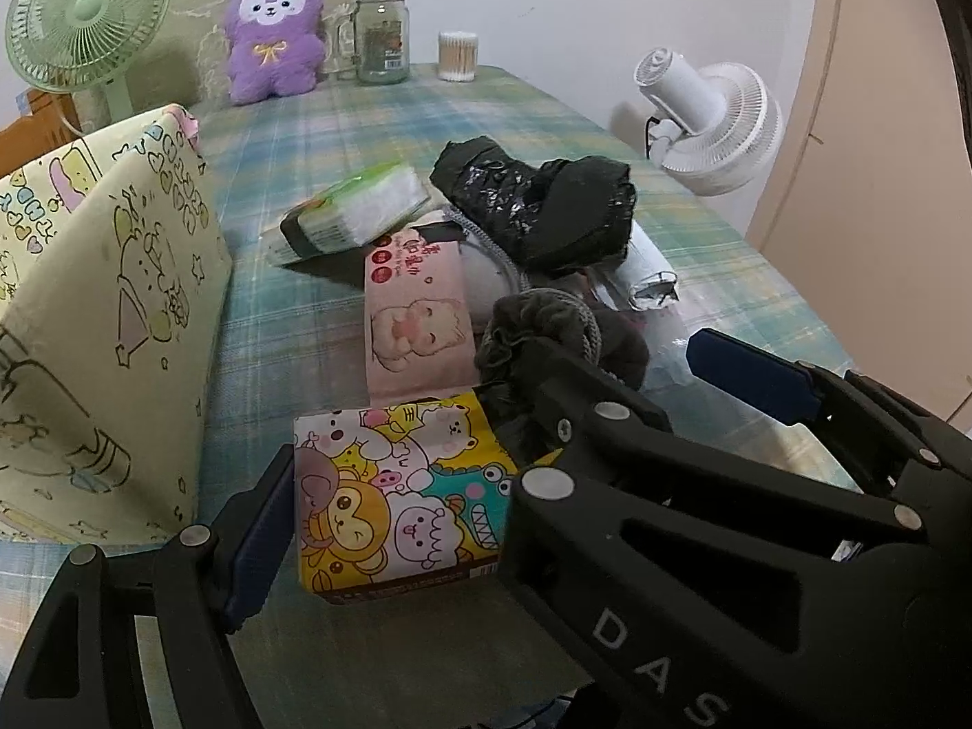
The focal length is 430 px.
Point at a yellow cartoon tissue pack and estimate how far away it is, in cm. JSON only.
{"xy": [403, 495], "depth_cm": 9.9}
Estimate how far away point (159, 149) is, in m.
0.118
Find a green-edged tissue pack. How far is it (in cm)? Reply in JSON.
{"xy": [358, 210], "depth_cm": 16.8}
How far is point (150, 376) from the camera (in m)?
0.102
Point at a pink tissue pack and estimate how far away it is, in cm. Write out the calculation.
Location: (416, 313)
Opposite edges: (365, 319), (468, 307)
Span in pixels = √((468 - 365)² + (319 - 307)²) = 104 px
Actual span ≈ 4.0 cm
Depth = focal length · actual span / span in pixels = 430 · 4.0 / 104 = 16.5 cm
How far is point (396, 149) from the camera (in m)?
0.325
